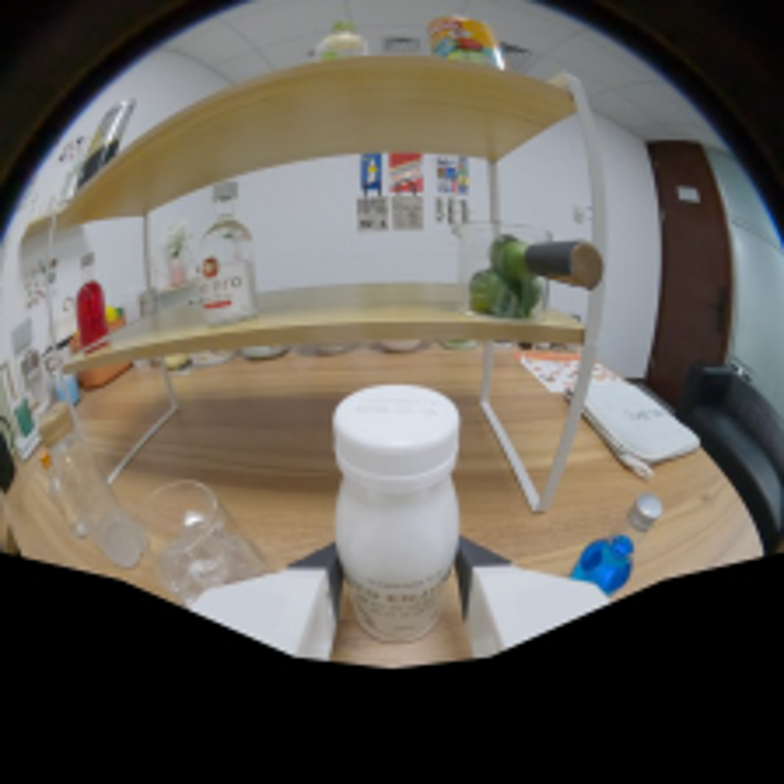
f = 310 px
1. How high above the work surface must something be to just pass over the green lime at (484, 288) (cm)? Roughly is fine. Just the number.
19
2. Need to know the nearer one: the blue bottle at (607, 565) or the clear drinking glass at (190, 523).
blue bottle
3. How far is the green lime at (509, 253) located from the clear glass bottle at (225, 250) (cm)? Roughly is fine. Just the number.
16
